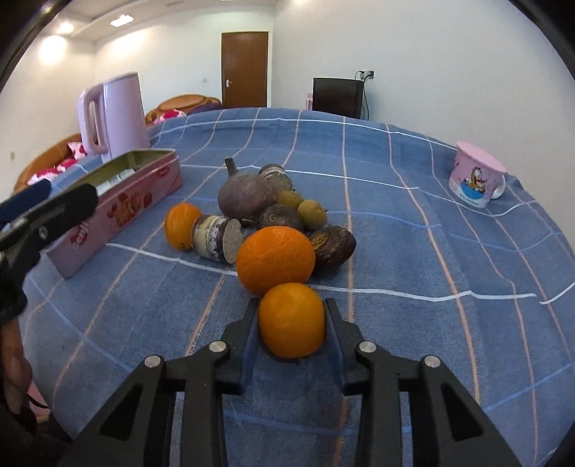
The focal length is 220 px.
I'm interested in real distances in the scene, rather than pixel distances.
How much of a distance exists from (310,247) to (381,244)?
0.084 metres

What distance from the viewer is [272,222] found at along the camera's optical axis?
0.165m

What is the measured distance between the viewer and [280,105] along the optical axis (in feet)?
10.449

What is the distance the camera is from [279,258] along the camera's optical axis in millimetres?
116

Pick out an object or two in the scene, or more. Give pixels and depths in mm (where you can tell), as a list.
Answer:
- smaller orange (292,319): 96 mm
- big orange (274,259): 115 mm
- pink cartoon mug (474,176)
- purple mangosteen (246,195): 171 mm
- table (413,223): 203 mm
- lilac kettle (119,111)

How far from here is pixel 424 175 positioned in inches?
12.79

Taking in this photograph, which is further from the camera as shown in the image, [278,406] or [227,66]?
[227,66]

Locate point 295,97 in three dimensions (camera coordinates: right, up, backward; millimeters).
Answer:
(75, 2108, -2583)

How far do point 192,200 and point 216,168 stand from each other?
3.73 inches

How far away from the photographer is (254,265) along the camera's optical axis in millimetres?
116

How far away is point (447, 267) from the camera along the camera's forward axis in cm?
15.6

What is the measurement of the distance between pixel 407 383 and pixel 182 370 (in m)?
0.082

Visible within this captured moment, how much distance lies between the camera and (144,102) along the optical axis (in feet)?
8.945

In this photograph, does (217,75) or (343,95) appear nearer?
(343,95)

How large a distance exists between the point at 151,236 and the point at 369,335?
0.199 m

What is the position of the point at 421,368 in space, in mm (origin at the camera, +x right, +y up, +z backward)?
(47, -44, -60)

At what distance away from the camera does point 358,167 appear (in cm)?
31.5

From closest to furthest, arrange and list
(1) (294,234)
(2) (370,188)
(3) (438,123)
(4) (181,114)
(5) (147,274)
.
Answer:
1. (1) (294,234)
2. (5) (147,274)
3. (2) (370,188)
4. (3) (438,123)
5. (4) (181,114)
